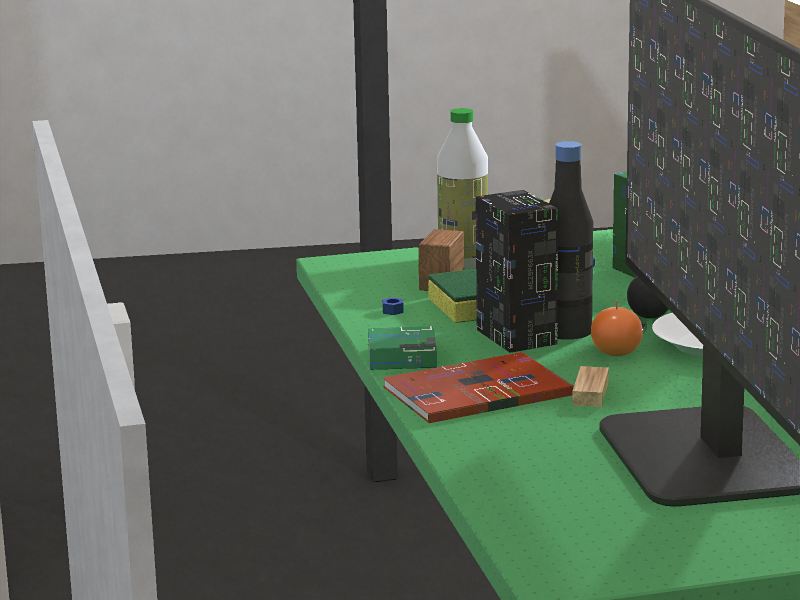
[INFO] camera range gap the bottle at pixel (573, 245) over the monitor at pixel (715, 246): 0.40 meters
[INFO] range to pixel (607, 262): 2.61 meters
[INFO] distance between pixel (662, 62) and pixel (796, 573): 0.56 meters
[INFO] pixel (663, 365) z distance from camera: 2.24 meters
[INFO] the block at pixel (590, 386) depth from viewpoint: 2.14 meters
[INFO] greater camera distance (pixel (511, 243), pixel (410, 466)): pixel (410, 466)
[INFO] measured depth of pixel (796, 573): 1.75 meters
